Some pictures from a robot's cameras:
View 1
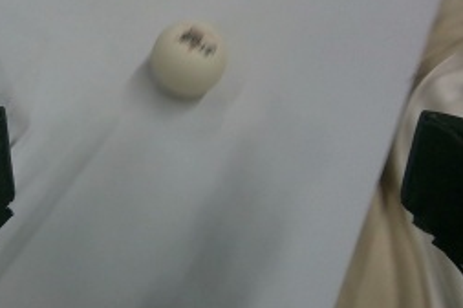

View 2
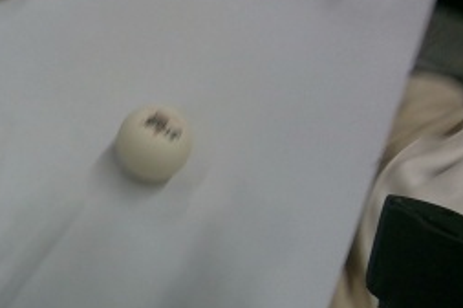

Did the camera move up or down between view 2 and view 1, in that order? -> down
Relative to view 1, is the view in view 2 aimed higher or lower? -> higher
